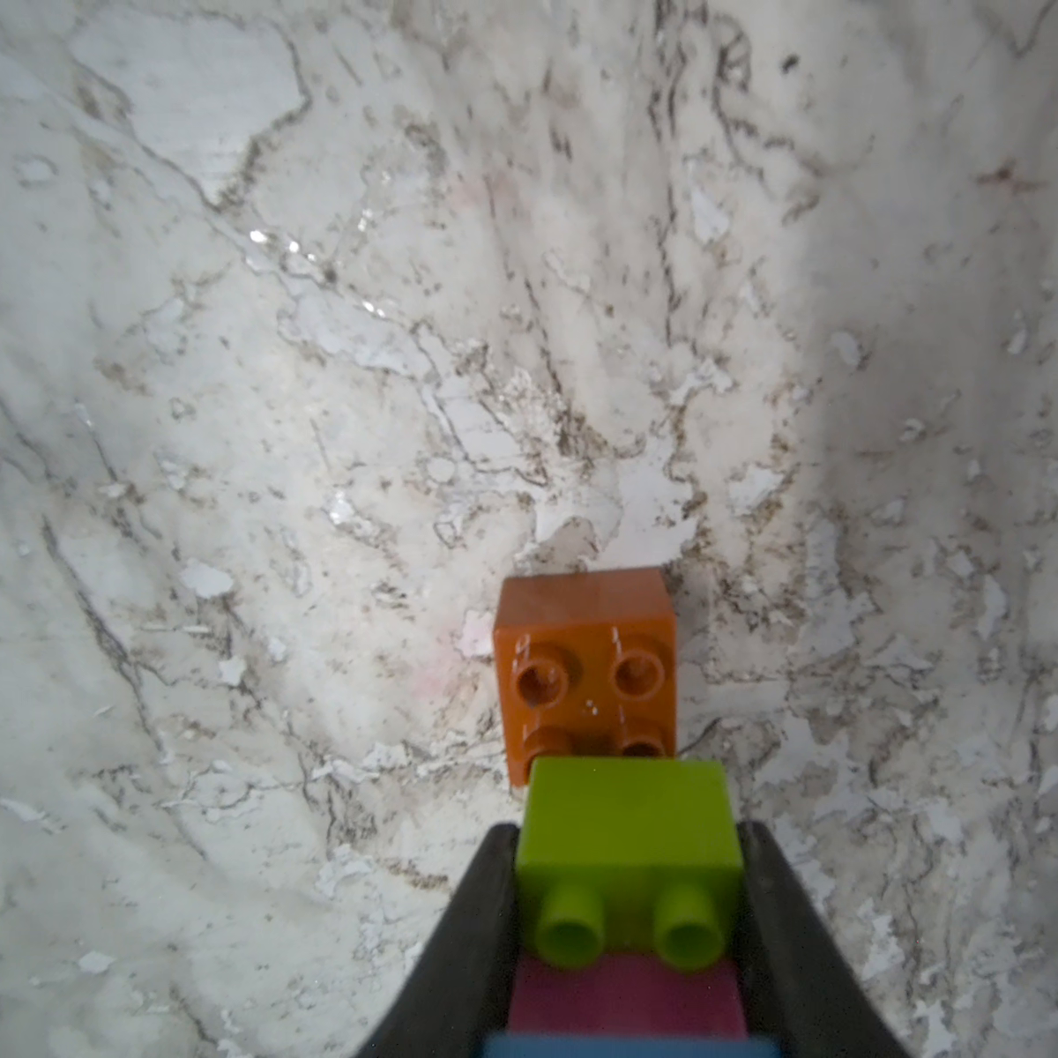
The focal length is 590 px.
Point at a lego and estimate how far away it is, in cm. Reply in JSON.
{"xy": [582, 637], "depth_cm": 10.2}
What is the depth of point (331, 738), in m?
0.126
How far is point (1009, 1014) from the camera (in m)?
0.178
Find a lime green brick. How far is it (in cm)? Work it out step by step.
Position in the image: (629, 861)
Edge pixels: (516, 861), (741, 865)
Size in pixels = sqrt((741 - 516)^2 + (865 - 861)^2) = 225 px
Actual size ≈ 3.1 cm
Depth = focal length * actual size / size in pixels = 590 * 3.1 / 225 = 8.1 cm
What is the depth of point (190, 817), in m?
0.129
